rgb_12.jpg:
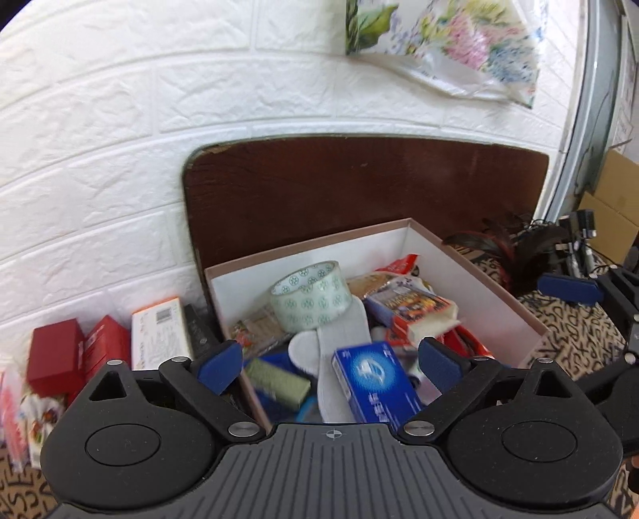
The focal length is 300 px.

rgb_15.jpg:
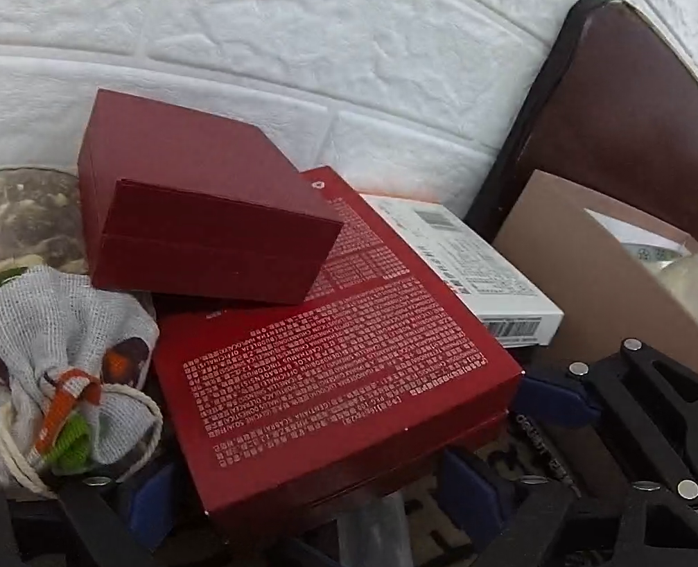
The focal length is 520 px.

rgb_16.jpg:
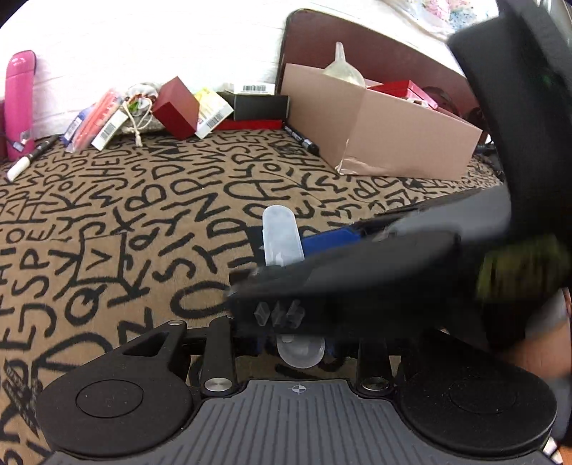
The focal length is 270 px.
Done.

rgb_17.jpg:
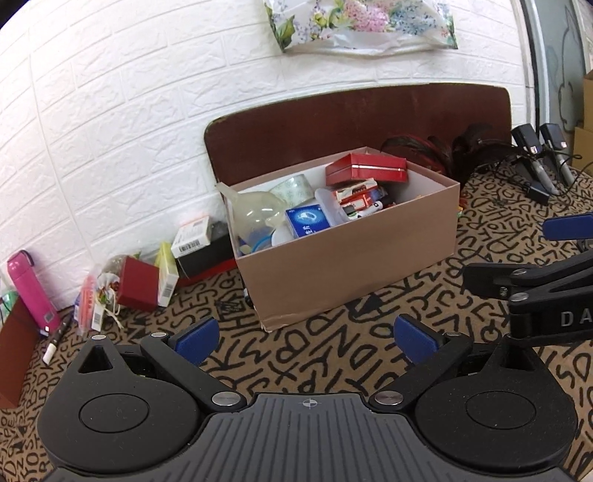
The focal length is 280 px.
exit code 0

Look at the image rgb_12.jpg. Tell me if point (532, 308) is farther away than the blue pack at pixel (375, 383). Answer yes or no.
yes

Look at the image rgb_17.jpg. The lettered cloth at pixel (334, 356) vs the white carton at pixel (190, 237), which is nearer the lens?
lettered cloth

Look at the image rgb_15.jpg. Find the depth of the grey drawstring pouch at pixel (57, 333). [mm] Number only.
110

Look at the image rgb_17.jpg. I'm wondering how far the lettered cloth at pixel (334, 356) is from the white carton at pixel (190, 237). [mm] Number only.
301

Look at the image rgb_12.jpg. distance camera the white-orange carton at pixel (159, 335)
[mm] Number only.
277

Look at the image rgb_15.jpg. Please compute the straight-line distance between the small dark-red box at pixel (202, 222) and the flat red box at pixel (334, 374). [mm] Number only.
57

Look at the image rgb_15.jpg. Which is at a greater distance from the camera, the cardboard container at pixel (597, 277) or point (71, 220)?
cardboard container at pixel (597, 277)

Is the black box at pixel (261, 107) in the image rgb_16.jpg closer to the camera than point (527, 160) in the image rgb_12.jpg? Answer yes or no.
yes

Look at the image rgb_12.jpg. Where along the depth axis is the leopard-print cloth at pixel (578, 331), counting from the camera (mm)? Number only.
426

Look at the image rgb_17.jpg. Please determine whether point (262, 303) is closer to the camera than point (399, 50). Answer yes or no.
yes

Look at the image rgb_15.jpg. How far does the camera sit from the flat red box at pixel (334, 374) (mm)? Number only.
147

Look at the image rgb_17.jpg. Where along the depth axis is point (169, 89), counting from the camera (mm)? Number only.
387

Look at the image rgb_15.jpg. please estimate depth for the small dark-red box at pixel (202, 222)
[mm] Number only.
132

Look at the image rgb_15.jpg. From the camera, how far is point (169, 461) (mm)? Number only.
124

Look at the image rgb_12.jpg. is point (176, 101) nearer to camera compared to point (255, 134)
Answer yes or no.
yes

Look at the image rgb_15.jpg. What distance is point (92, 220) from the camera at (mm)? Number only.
131

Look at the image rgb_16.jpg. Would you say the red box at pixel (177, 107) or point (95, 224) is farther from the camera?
red box at pixel (177, 107)

